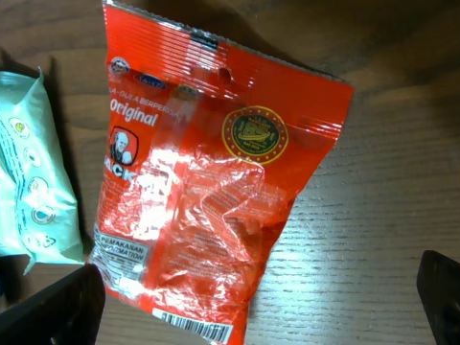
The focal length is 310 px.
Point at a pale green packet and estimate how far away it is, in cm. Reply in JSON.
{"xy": [18, 202], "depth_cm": 18.9}
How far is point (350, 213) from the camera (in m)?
0.159
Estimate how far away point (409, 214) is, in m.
0.152
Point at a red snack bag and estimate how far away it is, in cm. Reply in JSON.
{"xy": [229, 118], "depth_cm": 13.6}
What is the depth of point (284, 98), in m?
0.138
